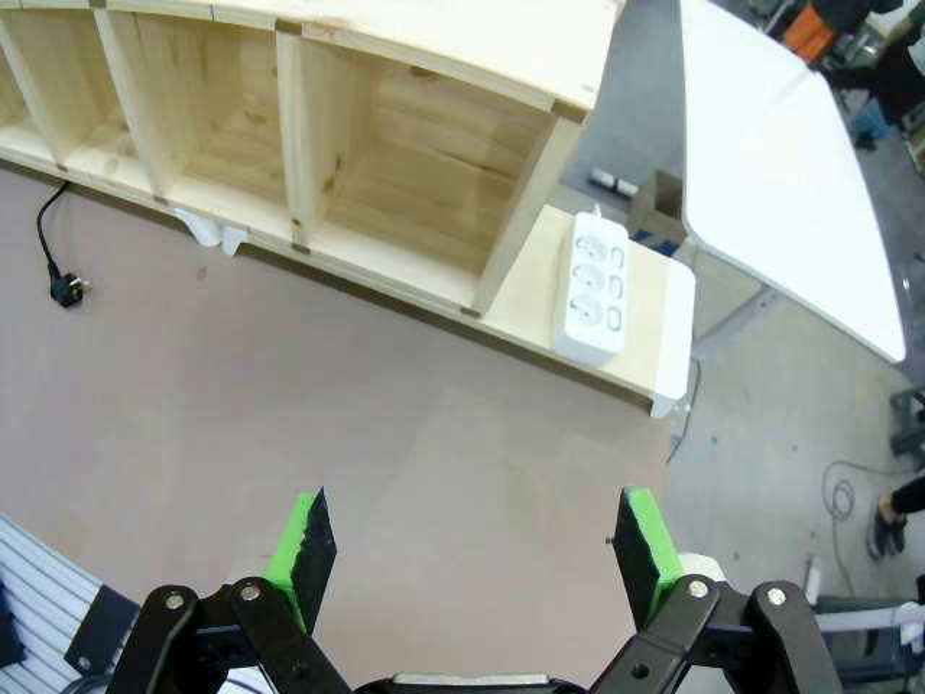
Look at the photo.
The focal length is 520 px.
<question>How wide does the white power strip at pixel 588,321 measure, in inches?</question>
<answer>3.0</answer>
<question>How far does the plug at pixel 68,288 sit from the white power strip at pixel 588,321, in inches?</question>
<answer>23.2</answer>
